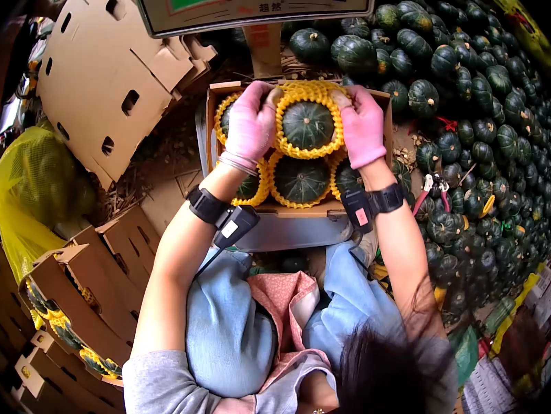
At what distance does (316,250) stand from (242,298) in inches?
13.79

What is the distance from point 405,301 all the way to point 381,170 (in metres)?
0.205

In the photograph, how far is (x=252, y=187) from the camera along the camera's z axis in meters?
0.346

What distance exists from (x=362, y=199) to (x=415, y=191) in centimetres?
38.6

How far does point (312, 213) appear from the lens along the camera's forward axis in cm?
35.5

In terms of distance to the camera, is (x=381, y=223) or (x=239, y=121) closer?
(x=239, y=121)

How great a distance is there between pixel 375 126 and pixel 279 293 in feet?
1.140

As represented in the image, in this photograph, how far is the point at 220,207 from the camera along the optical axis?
27.1 centimetres

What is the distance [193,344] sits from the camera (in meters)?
0.179

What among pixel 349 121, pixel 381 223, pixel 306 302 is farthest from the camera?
pixel 306 302

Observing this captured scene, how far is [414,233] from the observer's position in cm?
26.3

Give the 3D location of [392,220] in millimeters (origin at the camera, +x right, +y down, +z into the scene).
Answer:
(167, 18, 267)

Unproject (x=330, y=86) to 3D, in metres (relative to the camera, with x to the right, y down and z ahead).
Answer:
(0.075, -0.163, 0.245)

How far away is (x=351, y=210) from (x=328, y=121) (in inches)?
4.90

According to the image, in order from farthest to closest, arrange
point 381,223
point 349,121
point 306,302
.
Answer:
point 306,302, point 381,223, point 349,121

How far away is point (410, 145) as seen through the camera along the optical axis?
0.475 meters

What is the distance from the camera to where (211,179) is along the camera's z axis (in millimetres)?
260

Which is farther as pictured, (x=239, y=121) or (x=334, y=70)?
(x=334, y=70)

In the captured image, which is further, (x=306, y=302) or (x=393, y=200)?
(x=306, y=302)

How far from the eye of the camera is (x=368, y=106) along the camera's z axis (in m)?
0.242

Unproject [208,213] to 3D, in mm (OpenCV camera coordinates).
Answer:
(-86, 8, 263)

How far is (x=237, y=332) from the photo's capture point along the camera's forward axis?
8.04 inches

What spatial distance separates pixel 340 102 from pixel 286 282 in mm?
343
